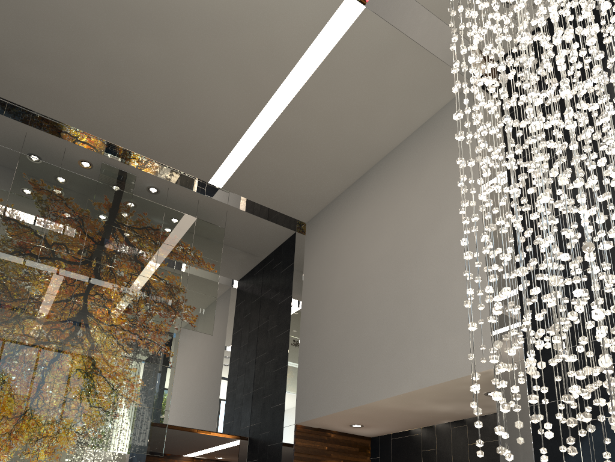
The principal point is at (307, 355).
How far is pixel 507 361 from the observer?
14.0 feet

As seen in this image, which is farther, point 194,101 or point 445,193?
point 194,101

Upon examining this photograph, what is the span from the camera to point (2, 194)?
607 cm

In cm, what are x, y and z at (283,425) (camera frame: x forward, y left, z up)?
(719, 33, -96)

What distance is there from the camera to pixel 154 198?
24.9 ft

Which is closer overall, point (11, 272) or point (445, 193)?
point (445, 193)

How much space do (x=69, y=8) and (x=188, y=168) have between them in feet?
7.50

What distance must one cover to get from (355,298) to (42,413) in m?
3.82

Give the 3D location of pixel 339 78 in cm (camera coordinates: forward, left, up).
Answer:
(544, -33, 291)

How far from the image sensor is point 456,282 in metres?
4.97

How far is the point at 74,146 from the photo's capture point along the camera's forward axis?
661 cm

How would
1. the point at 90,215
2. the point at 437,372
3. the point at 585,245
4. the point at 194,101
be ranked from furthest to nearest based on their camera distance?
the point at 90,215
the point at 194,101
the point at 437,372
the point at 585,245

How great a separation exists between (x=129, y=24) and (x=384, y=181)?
125 inches

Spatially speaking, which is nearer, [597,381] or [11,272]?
[597,381]

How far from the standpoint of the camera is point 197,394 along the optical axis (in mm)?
7746

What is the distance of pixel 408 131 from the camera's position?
20.0 feet

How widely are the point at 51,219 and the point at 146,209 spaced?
1.22 m

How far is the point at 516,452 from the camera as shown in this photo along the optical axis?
158 inches

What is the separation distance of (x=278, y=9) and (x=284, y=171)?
224cm

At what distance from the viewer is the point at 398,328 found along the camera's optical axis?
5.54 metres

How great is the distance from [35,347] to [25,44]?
312cm

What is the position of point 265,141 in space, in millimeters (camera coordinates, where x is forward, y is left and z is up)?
(6360, 520, 2631)

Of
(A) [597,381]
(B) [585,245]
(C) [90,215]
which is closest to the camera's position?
(B) [585,245]
